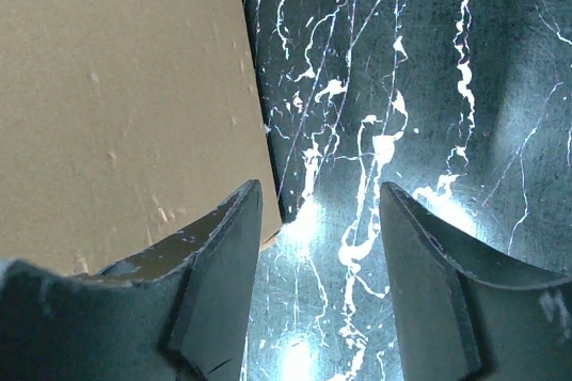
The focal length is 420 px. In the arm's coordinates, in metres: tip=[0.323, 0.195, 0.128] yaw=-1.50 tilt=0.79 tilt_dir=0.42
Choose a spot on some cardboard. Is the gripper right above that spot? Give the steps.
Cardboard: at (153, 53)
Spot straight below the gripper: (382, 141)
Error right in the image ~ -0.092 m
Error up in the image ~ 0.052 m
Image right, in the arm's axes = (cos(yaw), sin(yaw)) = (cos(-1.50), sin(-1.50)) = (0.071, -0.997)
Image up, in the arm's axes = (-sin(yaw), cos(yaw)) = (0.997, 0.071)
Move = error right * image right + error up * image up = -0.092 * (0.071, -0.997) + 0.052 * (0.997, 0.071) = (0.045, 0.095) m
Target = tip + move = (0.323, 0.195) + (0.045, 0.095) = (0.368, 0.290) m
Distance to move = sqrt(0.045**2 + 0.095**2) = 0.105 m
Lined up (within 0.02 m)? 0.105 >= 0.02, so no
